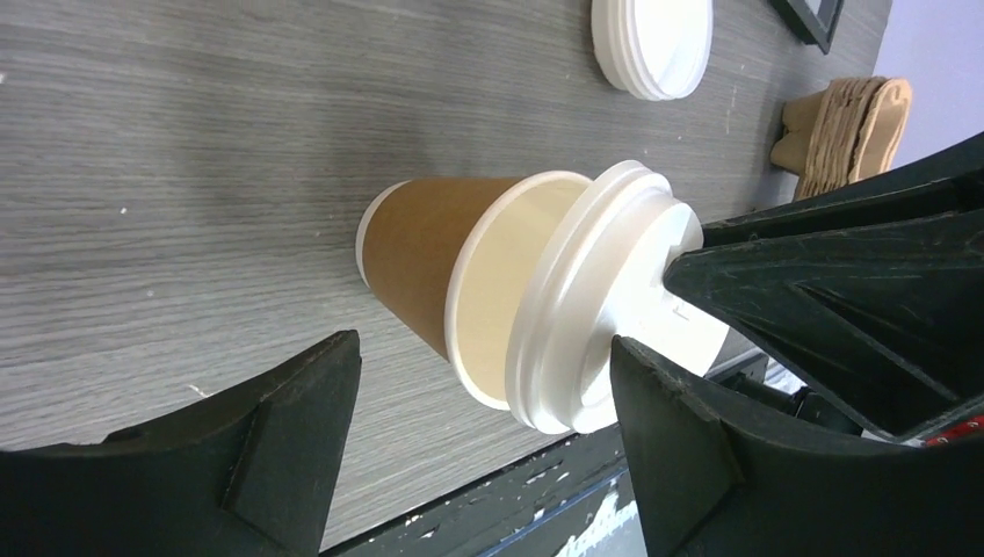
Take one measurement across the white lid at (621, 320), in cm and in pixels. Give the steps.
Actual size ≈ 7.7 cm
Edges: (566, 431), (680, 202)
Apparent size = √((680 - 566)² + (431 - 202)²) = 256 px
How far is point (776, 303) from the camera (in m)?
0.149
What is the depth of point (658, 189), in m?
0.154
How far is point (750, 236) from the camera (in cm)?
15.9
